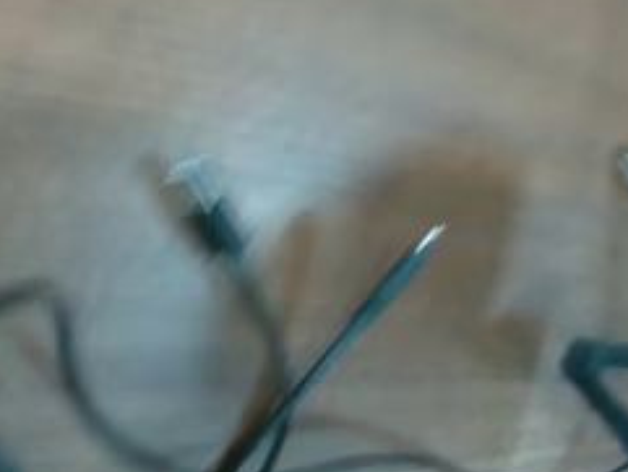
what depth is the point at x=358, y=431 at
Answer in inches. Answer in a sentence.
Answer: The z-distance from the camera to the point at x=358, y=431 is 12.1 inches.
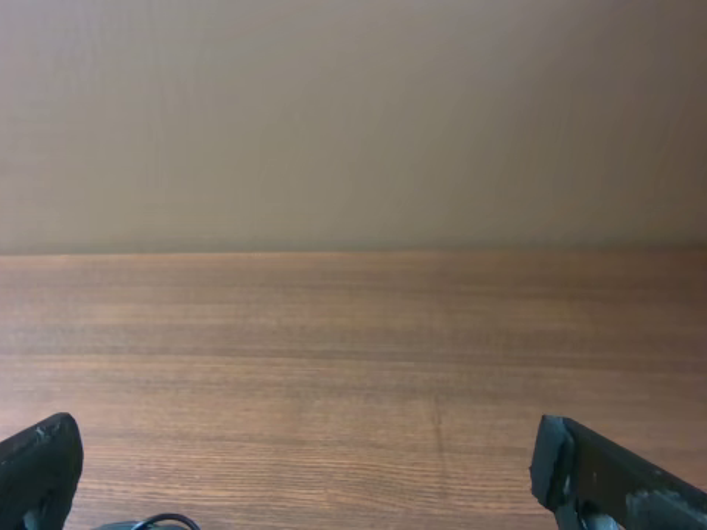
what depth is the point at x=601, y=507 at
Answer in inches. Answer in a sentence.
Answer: The z-distance from the camera to the point at x=601, y=507 is 3.2 inches.
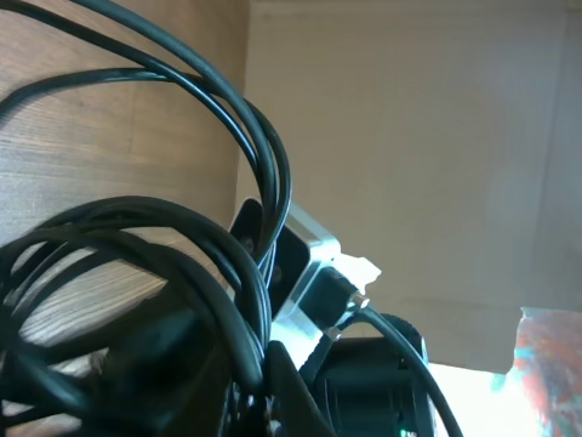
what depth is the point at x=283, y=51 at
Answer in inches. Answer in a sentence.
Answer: The z-distance from the camera to the point at x=283, y=51 is 35.2 inches.
